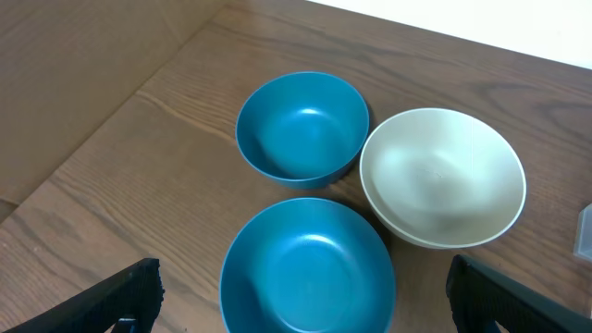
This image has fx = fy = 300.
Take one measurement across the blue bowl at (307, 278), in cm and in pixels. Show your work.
Real size ≈ 16.7 cm
Edges: (224, 265), (390, 265)
Size in pixels = 390 − 224 = 166 px
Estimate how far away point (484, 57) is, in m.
0.48
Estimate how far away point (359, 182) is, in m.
0.40
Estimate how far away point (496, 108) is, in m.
0.43
